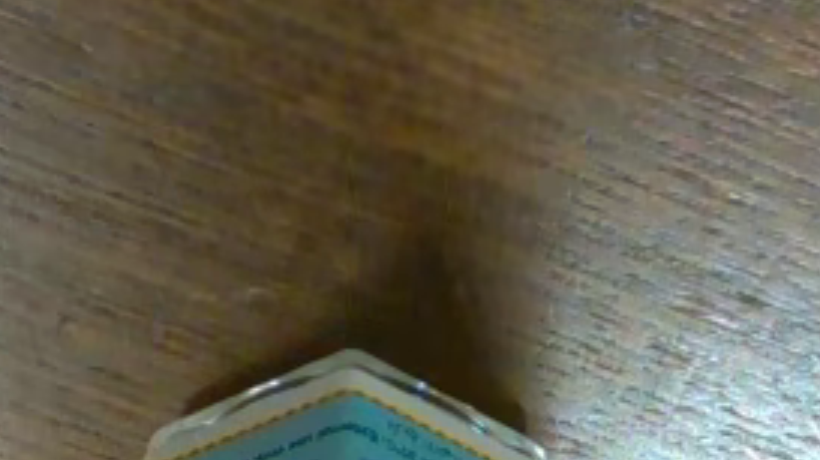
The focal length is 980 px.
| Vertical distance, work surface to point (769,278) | 0.0 inches |
